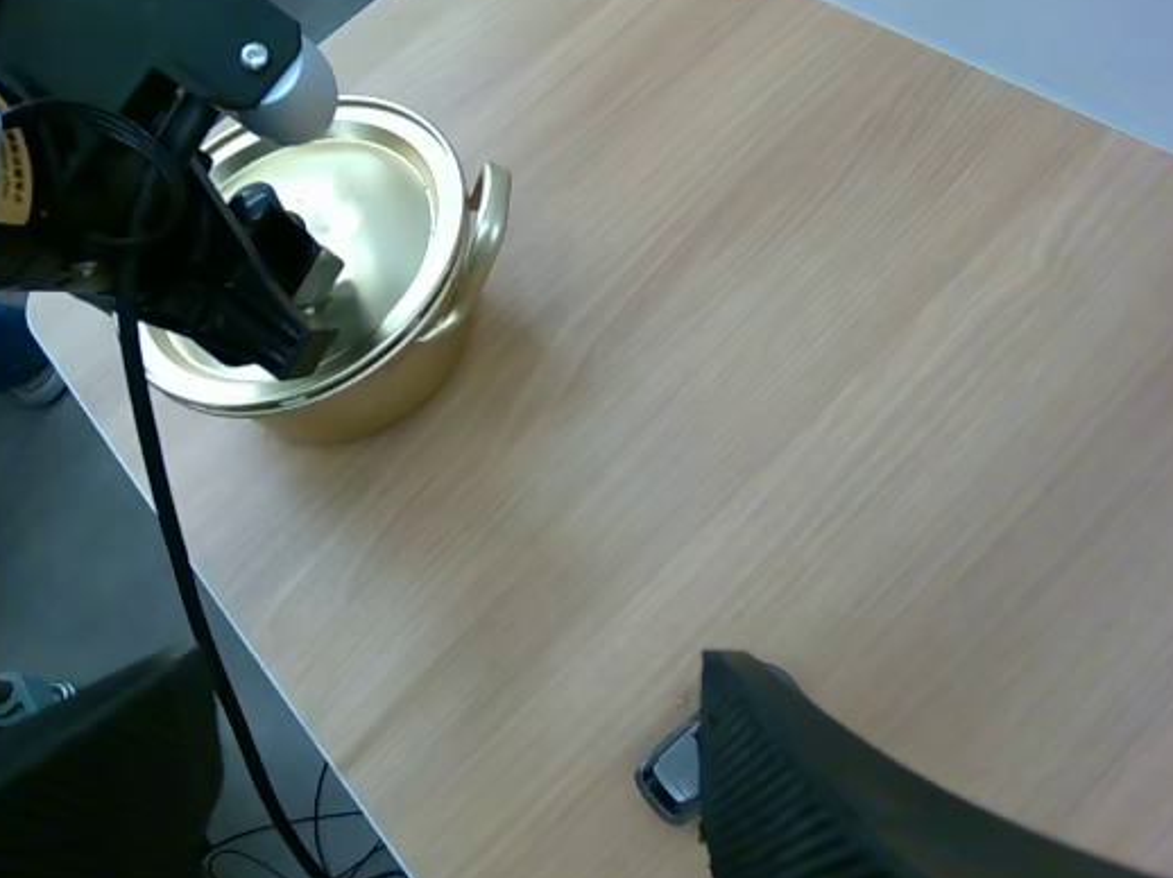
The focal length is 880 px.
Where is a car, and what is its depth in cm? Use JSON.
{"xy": [664, 772], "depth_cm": 30.5}
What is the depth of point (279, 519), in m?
0.413
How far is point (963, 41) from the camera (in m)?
0.432
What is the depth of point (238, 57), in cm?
22.3
